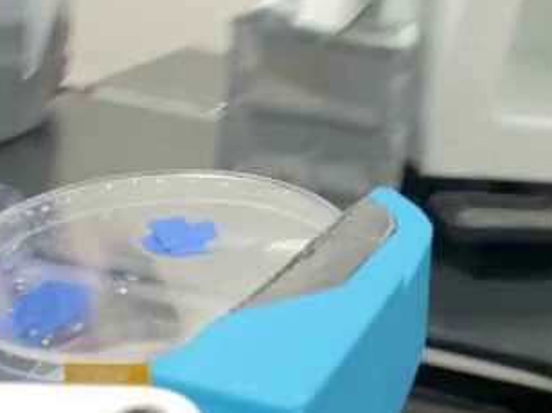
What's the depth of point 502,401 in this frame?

approximately 34.1 cm

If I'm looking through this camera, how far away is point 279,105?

approximately 37.3 cm

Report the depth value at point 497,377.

approximately 33.4 cm

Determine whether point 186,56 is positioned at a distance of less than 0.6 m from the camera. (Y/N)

N

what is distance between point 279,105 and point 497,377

approximately 15.8 cm

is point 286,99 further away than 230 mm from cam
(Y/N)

Y

